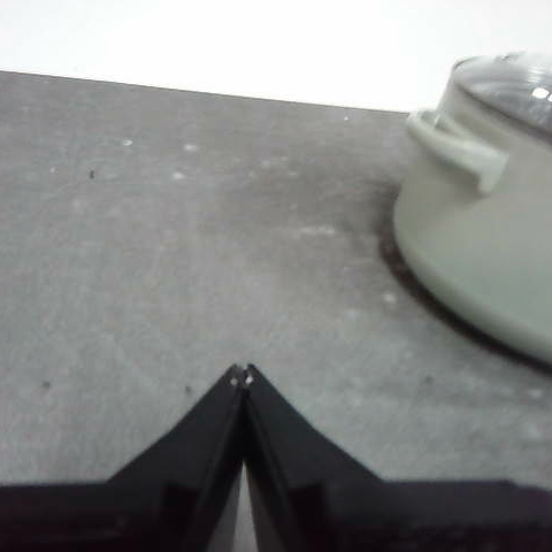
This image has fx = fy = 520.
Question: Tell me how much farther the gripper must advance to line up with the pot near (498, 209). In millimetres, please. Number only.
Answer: 182

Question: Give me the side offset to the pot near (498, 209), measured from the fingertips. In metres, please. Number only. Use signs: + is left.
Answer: -0.148

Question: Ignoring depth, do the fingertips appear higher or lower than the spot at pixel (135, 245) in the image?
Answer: lower

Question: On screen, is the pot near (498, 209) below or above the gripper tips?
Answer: above

